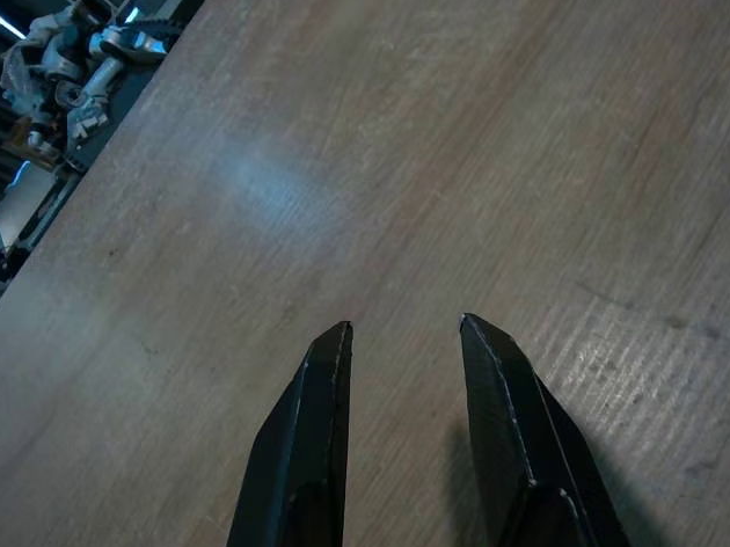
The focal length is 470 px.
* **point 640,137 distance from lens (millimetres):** 170
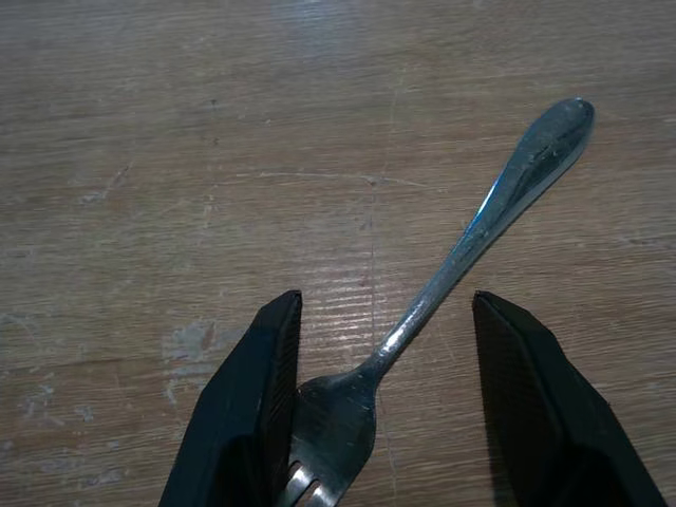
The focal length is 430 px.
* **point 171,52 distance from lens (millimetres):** 156
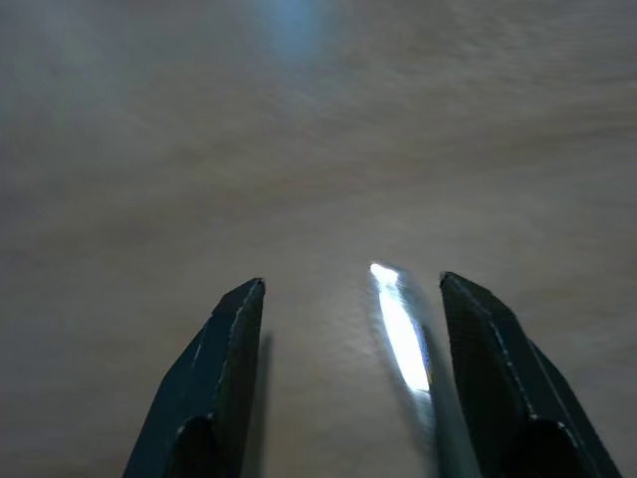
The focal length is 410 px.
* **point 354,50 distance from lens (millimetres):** 226
